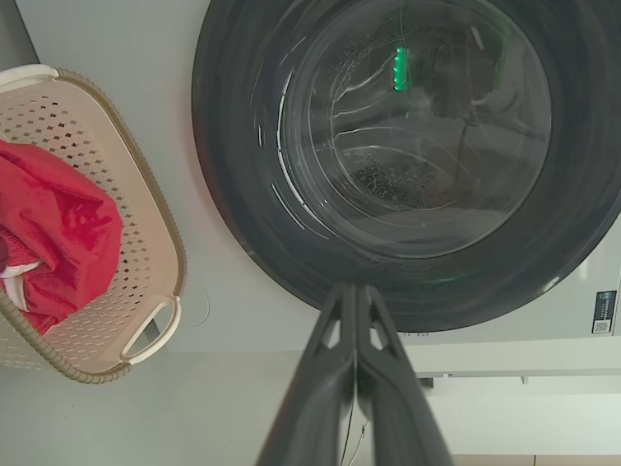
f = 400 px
Q: i need the depth for the door near x=423, y=130
Round it.
A: approx. 41 centimeters
Q: When you look at this picture and think about how far things are from the camera, which would you say is nearer, the point at x=351, y=274 or the point at x=246, y=312?
A: the point at x=351, y=274
Q: Depth of the point at x=16, y=426 from the viewer? Round it.
A: approx. 42 centimeters
Q: Please compute the straight-line distance between the point at x=118, y=391 and the point at x=609, y=313. Round it.
A: approx. 60 centimeters
Q: How far away does the point at x=118, y=391 sit from the point where this was shot? Round it.
A: approx. 55 centimeters
